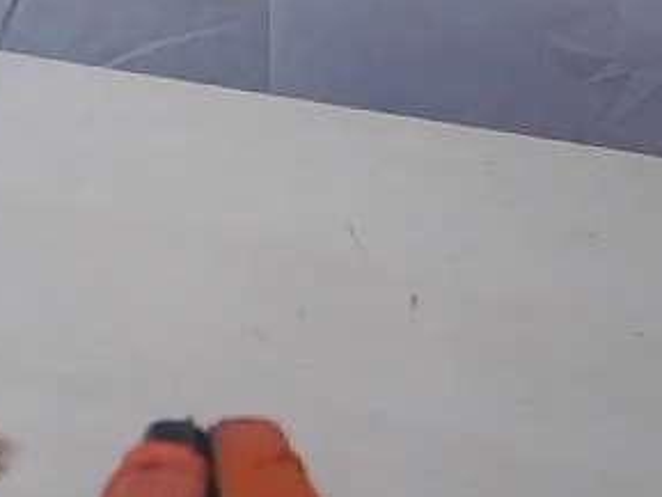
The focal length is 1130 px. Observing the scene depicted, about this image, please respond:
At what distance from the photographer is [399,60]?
0.822 metres

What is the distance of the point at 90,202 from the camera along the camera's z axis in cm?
63.8

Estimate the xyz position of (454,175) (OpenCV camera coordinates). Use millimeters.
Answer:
(72, -43, 675)

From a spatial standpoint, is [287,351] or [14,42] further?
[14,42]

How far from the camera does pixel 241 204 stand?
2.109ft

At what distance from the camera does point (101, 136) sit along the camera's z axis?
0.691 meters

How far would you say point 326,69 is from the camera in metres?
0.845

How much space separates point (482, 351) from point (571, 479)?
0.081m

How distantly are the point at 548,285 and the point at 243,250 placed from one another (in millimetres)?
160

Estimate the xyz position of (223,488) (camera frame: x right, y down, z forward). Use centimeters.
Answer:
(-0.9, 2.1, 9.9)

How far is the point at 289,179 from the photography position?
663mm

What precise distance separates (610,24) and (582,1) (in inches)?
0.94

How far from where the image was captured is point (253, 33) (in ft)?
2.775

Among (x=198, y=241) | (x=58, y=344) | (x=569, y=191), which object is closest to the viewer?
(x=58, y=344)

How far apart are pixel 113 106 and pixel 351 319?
0.248 metres

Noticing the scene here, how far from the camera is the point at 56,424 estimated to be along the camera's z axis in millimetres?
505

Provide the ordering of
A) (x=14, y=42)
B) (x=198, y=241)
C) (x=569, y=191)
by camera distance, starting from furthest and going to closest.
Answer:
(x=14, y=42), (x=569, y=191), (x=198, y=241)

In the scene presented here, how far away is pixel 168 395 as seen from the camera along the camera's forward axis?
0.523 metres

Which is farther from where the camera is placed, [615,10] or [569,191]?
[615,10]

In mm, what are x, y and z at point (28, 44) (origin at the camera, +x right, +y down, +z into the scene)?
(-253, -171, 923)

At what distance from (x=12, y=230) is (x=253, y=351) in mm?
164

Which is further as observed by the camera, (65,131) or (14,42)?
(14,42)

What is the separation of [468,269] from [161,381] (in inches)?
7.00
